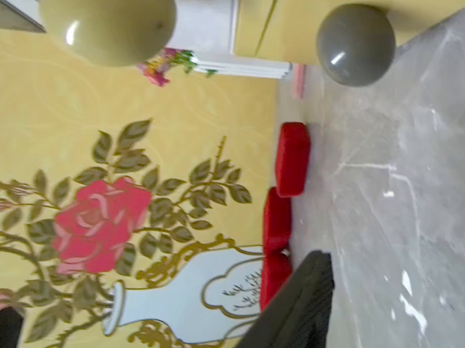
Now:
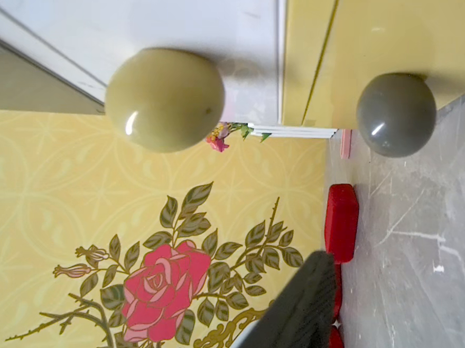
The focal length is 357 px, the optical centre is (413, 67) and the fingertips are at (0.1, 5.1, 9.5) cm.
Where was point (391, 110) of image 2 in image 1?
[352, 39]
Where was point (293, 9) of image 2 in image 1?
out of view
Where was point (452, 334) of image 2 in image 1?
[398, 248]
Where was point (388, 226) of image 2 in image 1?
[340, 160]
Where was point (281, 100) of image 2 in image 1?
[235, 26]
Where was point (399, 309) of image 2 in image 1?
[348, 233]
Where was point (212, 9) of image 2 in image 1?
out of view
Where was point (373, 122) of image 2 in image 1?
[333, 51]
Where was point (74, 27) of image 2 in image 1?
out of view
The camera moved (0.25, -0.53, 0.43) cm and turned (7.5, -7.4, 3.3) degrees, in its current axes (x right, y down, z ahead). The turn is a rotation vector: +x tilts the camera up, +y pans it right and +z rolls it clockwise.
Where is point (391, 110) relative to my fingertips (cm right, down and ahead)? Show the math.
In image 1: (352, 39)
Lens distortion: small, but non-square pixels can throw off triangulation
Depth by eye ≈ 11.9 cm
Right of the camera = (x − centre x) × depth ÷ focal length = (391 − 413) × 11.9 ÷ 357 = -0.7 cm
Down from the camera = (y − centre y) × depth ÷ focal length = (110 − 67) × 11.9 ÷ 357 = 1.4 cm
From the fingertips = (right, down, depth) − fingertips = (-0.7, 1.4, 11.9) − (0.1, 5.1, 9.5) = (-0.8, -3.7, 2.4) cm
Between the fingers? no
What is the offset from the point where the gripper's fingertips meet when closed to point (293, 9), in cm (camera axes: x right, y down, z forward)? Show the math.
In image 1: out of view, so can't triangulate
Depth by eye ≈ 8.3 cm
Right of the camera = (x − centre x) × depth ÷ focal length = (293 − 413) × 8.3 ÷ 357 = -2.8 cm
Down from the camera = (y − centre y) × depth ÷ focal length = (9 − 67) × 8.3 ÷ 357 = -1.3 cm
From the fingertips = (right, down, depth) − fingertips = (-2.8, -1.3, 8.3) − (0.1, 5.1, 9.5) = (-2.9, -6.4, -1.2) cm
Between the fingers? no
